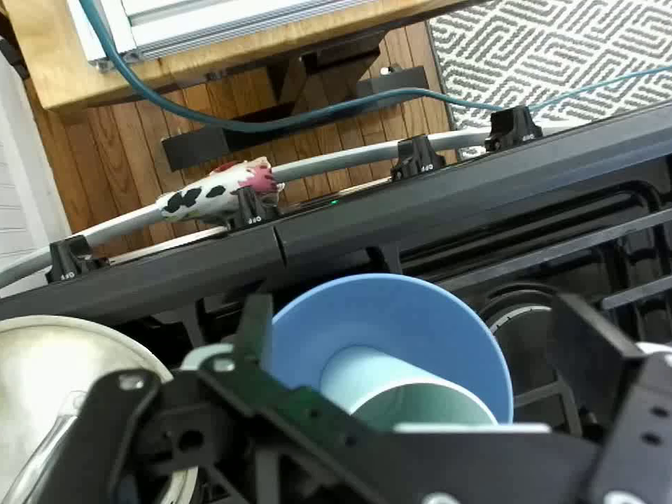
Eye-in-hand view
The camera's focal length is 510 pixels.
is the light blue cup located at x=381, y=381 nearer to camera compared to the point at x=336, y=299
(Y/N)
Y
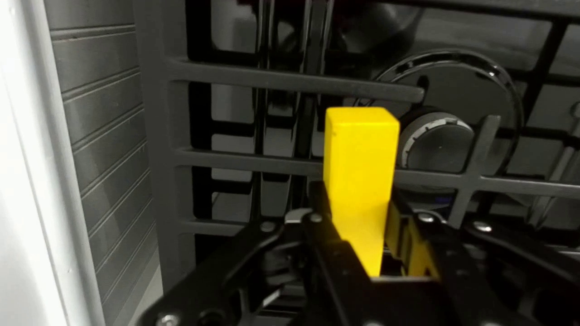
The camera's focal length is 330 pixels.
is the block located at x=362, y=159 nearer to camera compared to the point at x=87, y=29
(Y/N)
Y
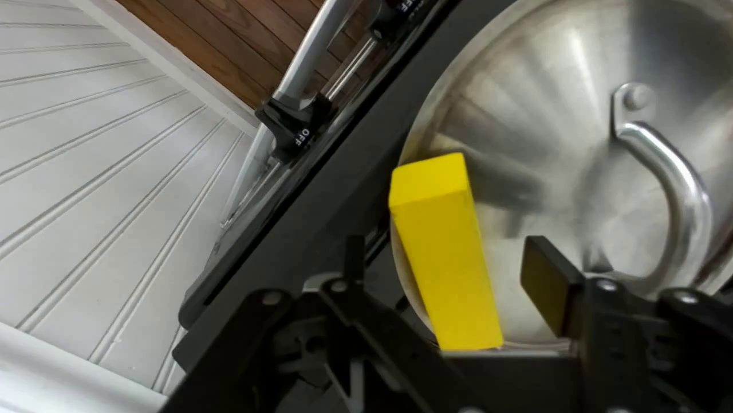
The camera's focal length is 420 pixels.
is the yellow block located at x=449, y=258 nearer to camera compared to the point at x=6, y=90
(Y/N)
Y
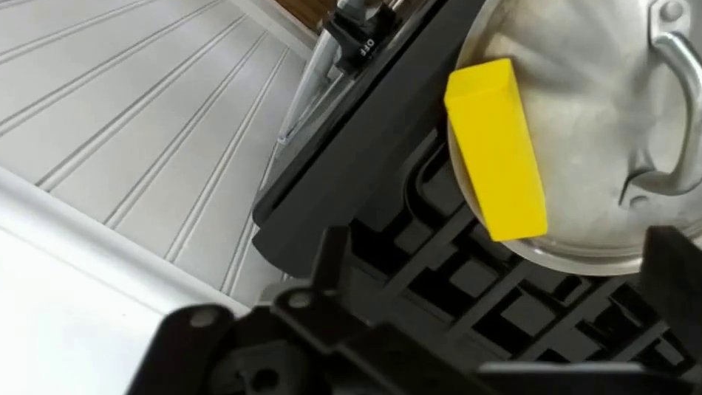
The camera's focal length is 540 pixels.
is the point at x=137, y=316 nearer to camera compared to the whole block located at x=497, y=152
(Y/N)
N
